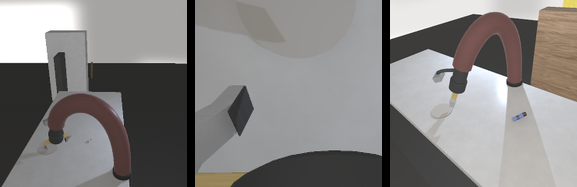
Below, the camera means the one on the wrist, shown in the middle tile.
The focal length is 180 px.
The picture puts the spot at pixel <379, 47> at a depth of 0.15 m.
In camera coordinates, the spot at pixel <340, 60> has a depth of 0.16 m.
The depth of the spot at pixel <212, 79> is 0.19 m.
